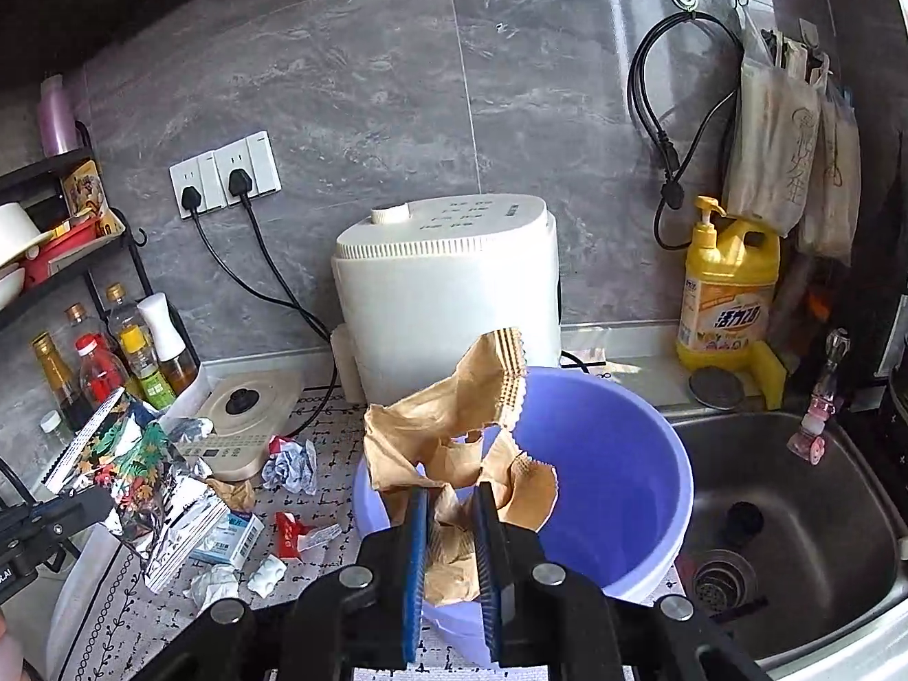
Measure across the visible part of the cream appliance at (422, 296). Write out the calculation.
Real size ≈ 19.4 cm
Edges: (343, 315), (558, 266)
Size in pixels = sqrt((558 - 343)^2 + (315 - 266)^2) = 221 px
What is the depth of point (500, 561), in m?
0.081
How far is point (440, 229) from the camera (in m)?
0.328
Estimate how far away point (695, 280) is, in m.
0.457
